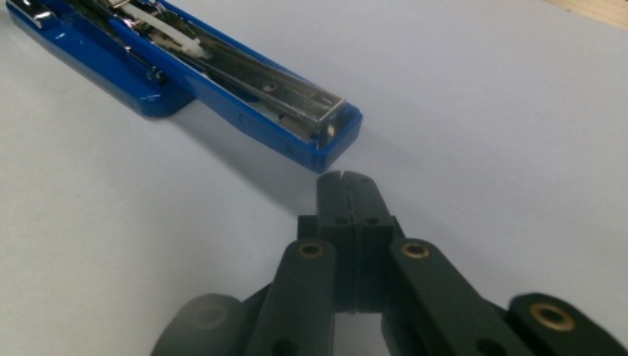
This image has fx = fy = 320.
camera distance: point [530, 79] less than point [295, 269]? Answer: no
Is point [488, 61] further back in the scene than point [108, 54]? Answer: yes
Quick check: how far is point [342, 227] from point [176, 211]? Answer: 7.6 centimetres
Point [342, 227] is how far from the camera? Answer: 7.6 centimetres
